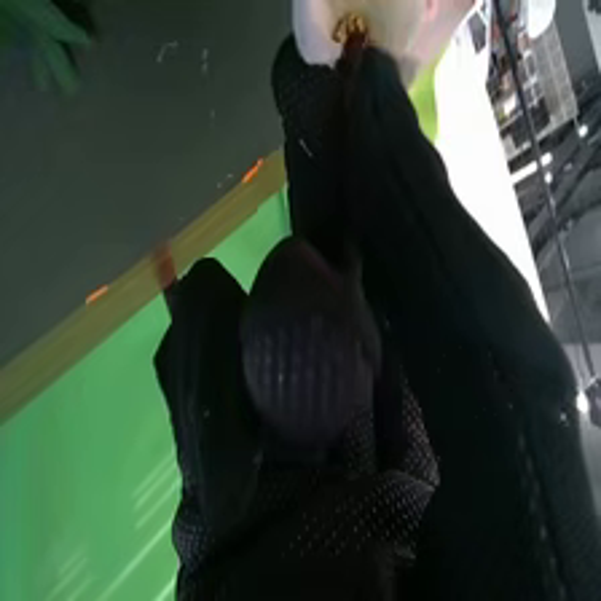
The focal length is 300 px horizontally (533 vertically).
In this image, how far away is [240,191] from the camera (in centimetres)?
32.8
